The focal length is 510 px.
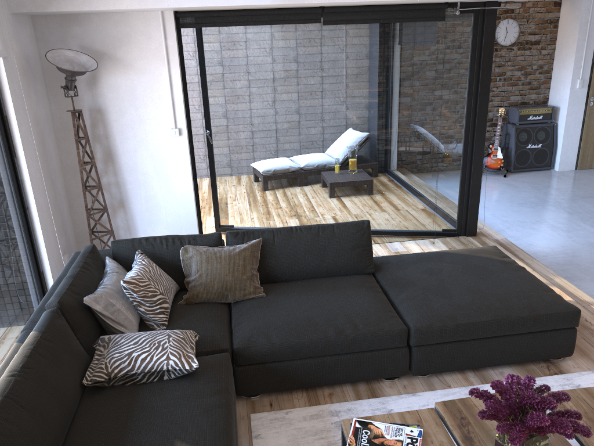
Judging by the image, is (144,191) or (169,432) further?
(144,191)

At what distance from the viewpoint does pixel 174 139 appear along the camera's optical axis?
13.4 ft

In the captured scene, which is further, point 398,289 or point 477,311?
point 398,289

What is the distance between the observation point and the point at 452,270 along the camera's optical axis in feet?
11.0

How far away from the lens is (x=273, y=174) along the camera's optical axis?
5016mm

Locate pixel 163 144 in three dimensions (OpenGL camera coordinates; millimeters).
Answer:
(-1059, 688, -4091)

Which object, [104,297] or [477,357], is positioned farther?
[477,357]

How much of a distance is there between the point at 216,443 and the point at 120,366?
62cm

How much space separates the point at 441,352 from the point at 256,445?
44.4 inches

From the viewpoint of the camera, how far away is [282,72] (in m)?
4.66

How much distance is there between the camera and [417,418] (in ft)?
6.95

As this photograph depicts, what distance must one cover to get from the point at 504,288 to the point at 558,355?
474 mm

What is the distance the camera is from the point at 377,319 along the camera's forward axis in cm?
284

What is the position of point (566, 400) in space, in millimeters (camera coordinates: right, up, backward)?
(993, -624, -1896)

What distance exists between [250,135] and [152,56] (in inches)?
51.1

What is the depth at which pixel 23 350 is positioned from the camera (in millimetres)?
2115

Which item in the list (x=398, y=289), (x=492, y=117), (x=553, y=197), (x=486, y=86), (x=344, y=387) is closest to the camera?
(x=344, y=387)

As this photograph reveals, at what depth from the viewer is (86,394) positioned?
7.64 feet

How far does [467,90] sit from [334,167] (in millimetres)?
1347

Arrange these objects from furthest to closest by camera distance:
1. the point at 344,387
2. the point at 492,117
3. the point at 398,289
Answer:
1. the point at 492,117
2. the point at 398,289
3. the point at 344,387

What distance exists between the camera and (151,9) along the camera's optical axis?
347 cm

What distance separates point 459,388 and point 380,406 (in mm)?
466

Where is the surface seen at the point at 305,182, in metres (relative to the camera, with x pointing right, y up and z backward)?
(0.08, 0.47, -4.99)
